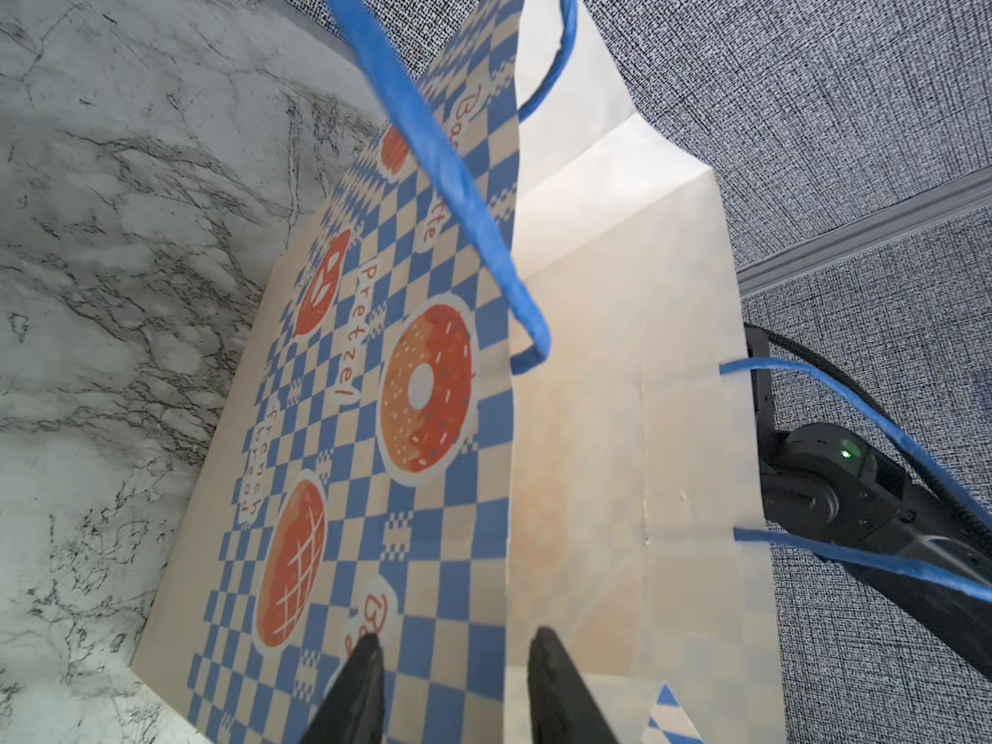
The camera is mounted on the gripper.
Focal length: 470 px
Do you know how far the fingertips are from the paper bag located at 344,533?
A. 0.093m
B. 0.291m
C. 0.164m
D. 0.052m
=> D. 0.052m
